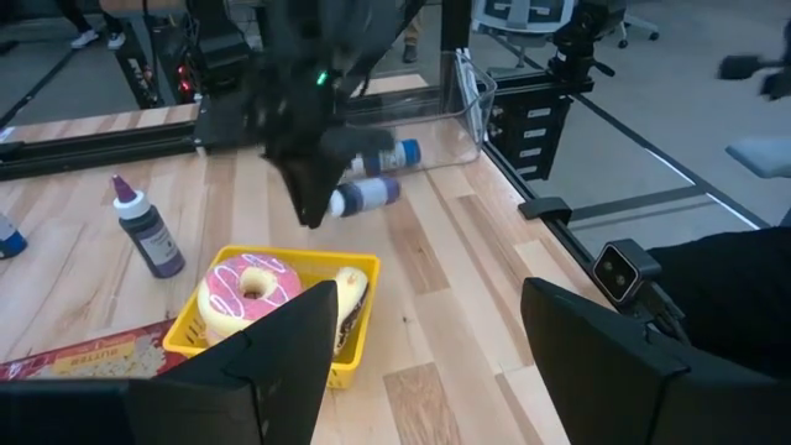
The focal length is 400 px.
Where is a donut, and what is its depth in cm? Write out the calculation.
Pixel: (251, 283)
Edge pixels: (201, 312), (288, 266)
Size in pixels = √((288 - 201)² + (312 - 266)²) = 98 px
True size ≈ 7.7 cm
Depth = focal length · true size / size in pixels = 400 · 7.7 / 98 = 31.4 cm
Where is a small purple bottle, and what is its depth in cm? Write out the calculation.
Pixel: (141, 221)
Edge pixels: (112, 177), (176, 273)
Size in pixels = √((176 - 112)² + (273 - 177)²) = 115 px
True size ≈ 11.9 cm
Depth = focal length · true size / size in pixels = 400 · 11.9 / 115 = 41.4 cm
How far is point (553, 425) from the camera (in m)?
0.31
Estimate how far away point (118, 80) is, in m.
3.15
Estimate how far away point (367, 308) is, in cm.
32.3
